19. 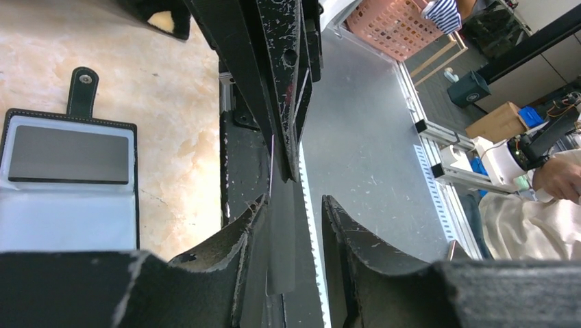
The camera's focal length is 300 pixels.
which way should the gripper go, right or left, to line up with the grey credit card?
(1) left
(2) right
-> (1)
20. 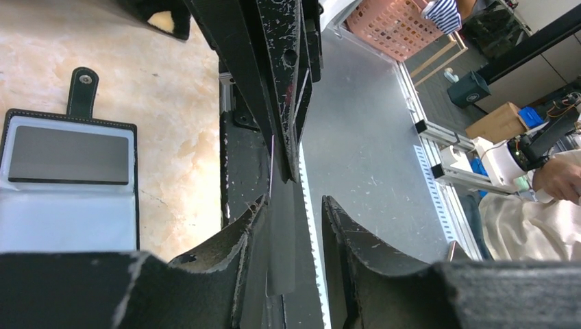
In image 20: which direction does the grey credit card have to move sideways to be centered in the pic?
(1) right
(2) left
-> (1)
